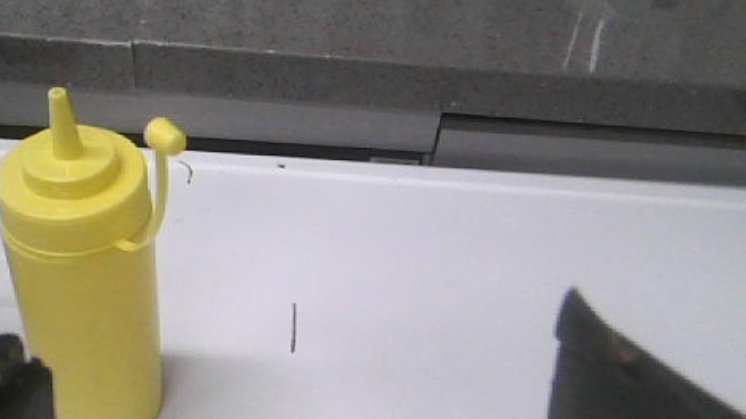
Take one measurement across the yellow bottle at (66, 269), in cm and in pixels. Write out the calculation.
Actual span ≈ 6.2 cm
Endpoints: (8, 264), (155, 277)
Span in pixels = sqrt((155 - 8)^2 + (277 - 264)^2) = 148 px
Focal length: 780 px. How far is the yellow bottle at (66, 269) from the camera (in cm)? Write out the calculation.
Distance = focal length * actual span / span in pixels = 780 * 6.2 / 148 = 32.7 cm
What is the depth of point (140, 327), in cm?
35.8
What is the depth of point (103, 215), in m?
0.30
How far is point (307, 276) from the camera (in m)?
0.51
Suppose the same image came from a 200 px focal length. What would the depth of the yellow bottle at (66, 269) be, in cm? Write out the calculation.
Distance = focal length * actual span / span in pixels = 200 * 6.2 / 148 = 8.4 cm
